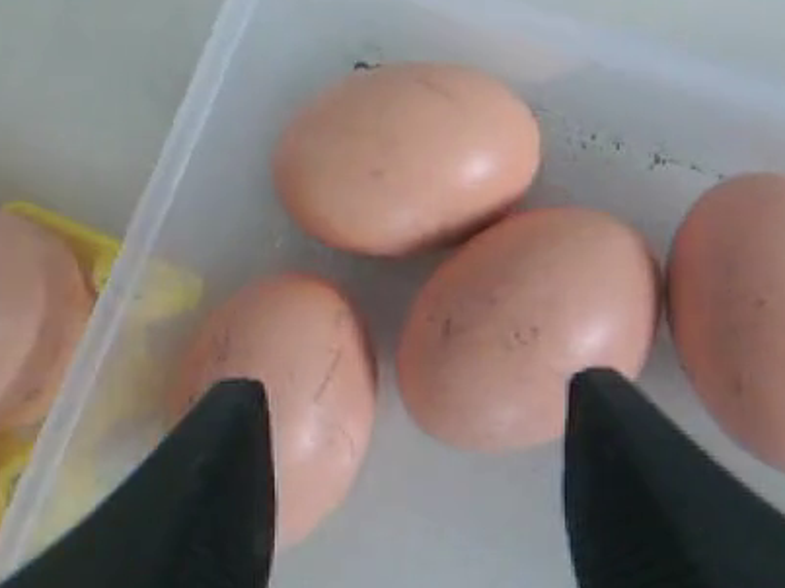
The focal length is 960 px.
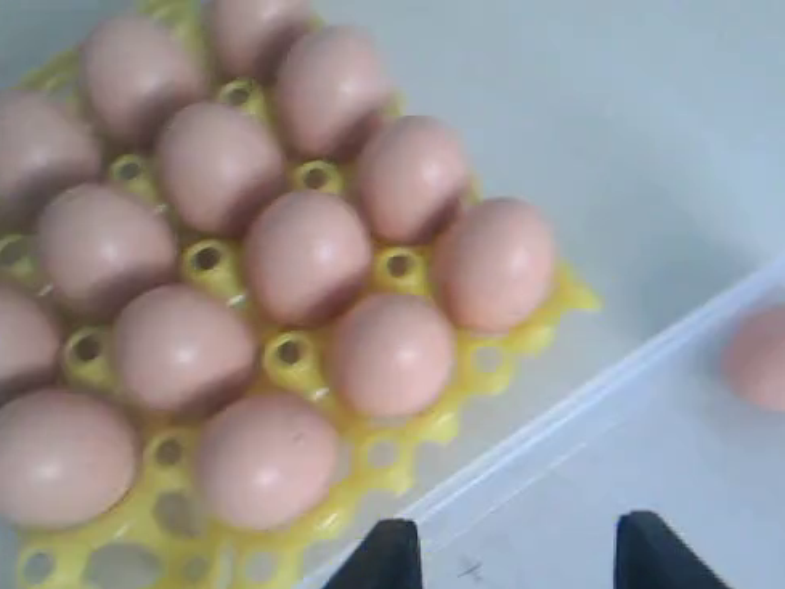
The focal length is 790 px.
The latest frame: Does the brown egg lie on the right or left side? left
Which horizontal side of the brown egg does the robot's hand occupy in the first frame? left
